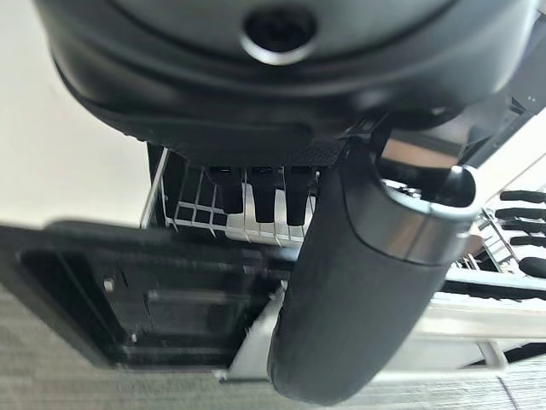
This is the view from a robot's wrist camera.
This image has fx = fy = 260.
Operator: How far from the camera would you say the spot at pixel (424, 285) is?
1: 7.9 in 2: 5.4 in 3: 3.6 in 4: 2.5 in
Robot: 4
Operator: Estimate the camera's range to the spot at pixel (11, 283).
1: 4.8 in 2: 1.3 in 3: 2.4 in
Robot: 1
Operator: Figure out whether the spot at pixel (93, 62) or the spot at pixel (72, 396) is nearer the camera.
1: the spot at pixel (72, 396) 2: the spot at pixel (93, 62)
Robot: 2
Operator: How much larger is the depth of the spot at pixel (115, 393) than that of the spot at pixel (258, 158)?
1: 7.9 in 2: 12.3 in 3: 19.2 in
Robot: 3
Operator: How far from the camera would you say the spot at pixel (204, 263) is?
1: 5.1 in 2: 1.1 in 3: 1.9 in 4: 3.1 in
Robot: 1
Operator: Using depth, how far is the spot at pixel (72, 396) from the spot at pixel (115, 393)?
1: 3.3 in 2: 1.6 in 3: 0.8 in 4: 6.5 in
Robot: 1
